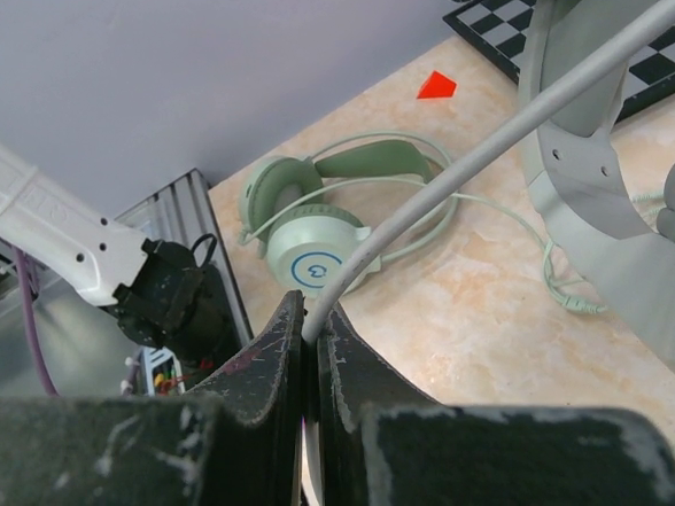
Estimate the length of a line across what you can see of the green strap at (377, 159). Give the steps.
Real span ≈ 11.7 cm
Edges: (326, 157), (427, 161)
Span in the image = √((427 - 326)² + (161 - 157)²) = 101 px
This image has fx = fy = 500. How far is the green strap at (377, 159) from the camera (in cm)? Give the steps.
Distance = focal length × real span / span in the image = 500 × 11.7 / 101 = 57.9 cm
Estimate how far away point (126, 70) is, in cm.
63.3
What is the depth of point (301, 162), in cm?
54.5
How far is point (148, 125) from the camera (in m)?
0.692
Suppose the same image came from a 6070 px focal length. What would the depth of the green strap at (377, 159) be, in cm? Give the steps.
Distance = focal length × real span / span in the image = 6070 × 11.7 / 101 = 703.2 cm
